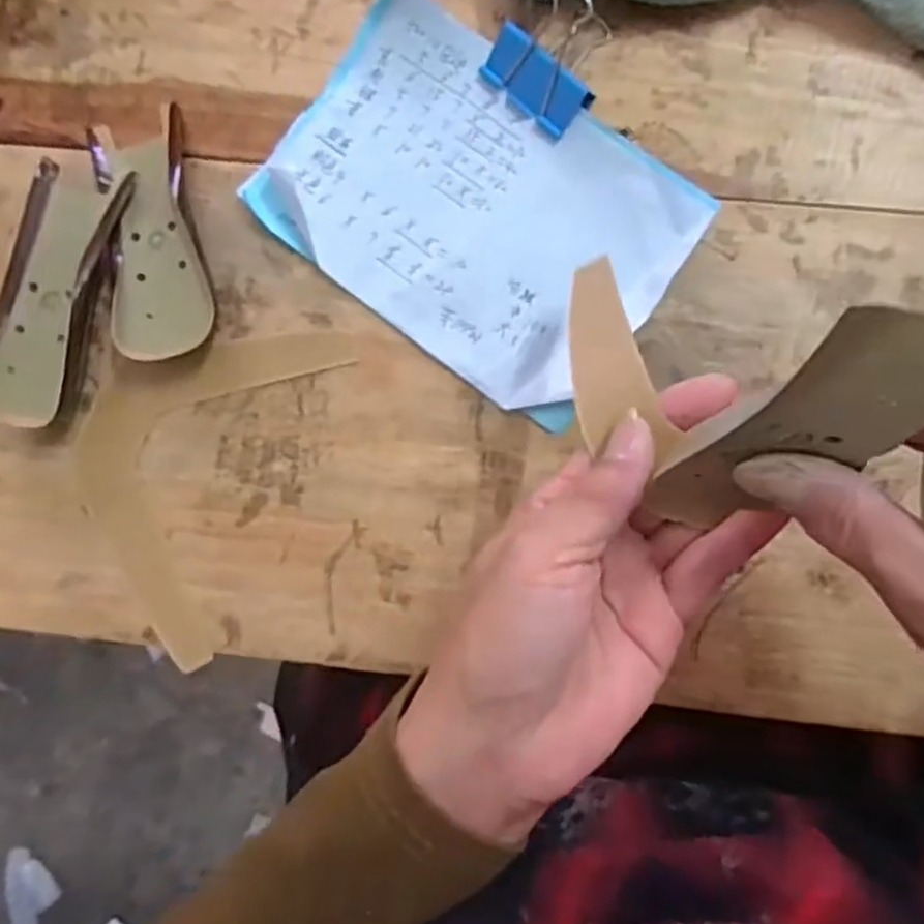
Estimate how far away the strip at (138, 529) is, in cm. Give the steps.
Edge pixels: (343, 334), (182, 671)
True size: about 17.8 cm
Size in pixels = sqrt((343 - 182)^2 + (671 - 334)^2) = 373 px
Focal length: about 730 px
Distance = focal length * true size / size in pixels = 730 * 17.8 / 373 = 34.8 cm
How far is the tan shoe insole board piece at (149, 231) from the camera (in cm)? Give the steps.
Edge pixels: (102, 127), (145, 362)
True size: about 11.4 cm
Size in pixels = sqrt((145 - 102)^2 + (362 - 127)^2) = 239 px
Distance = focal length * true size / size in pixels = 730 * 11.4 / 239 = 34.8 cm
